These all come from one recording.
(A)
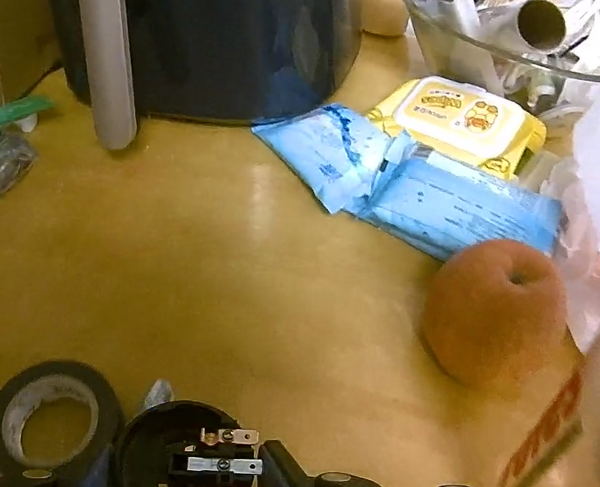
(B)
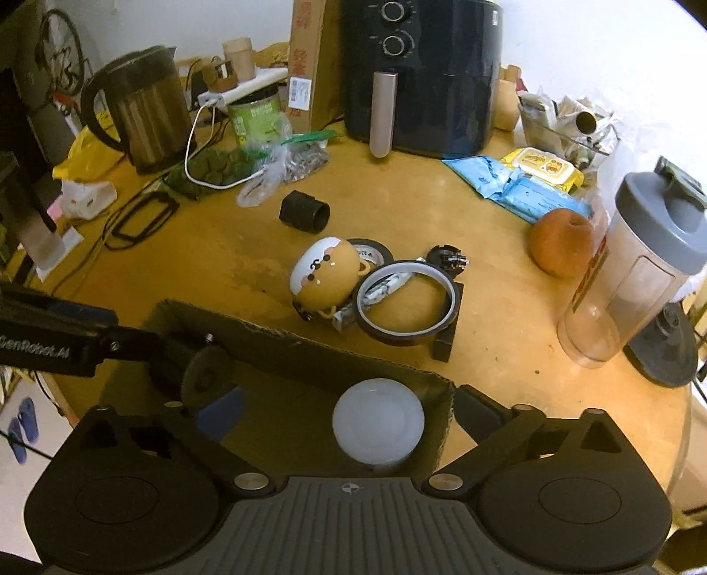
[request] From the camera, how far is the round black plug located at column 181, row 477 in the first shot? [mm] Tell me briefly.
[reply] About 131 mm.
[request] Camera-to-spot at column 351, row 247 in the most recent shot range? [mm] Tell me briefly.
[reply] Looks like 291 mm.
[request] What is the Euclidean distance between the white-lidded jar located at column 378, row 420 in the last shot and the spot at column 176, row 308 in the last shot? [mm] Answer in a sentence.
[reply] The distance is about 179 mm.
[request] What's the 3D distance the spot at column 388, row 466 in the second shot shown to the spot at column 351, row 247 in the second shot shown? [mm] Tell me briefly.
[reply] Straight line: 186 mm.
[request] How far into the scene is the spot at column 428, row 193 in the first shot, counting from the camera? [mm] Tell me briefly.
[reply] Looks like 344 mm.
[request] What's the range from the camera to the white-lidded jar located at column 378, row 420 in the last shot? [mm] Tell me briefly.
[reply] Depth: 188 mm.
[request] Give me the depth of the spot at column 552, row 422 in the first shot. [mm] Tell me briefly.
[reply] Maybe 176 mm.
